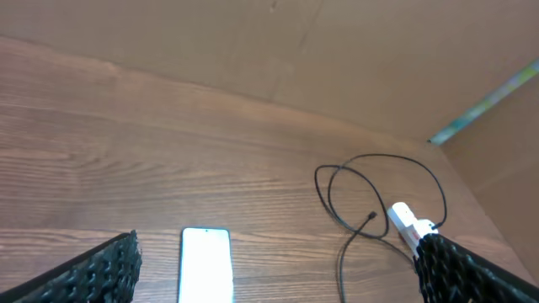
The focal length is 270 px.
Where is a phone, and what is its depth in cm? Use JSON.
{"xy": [206, 278], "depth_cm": 39.3}
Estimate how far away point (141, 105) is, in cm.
53.9
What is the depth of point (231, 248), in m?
0.438
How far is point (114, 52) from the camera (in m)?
0.566
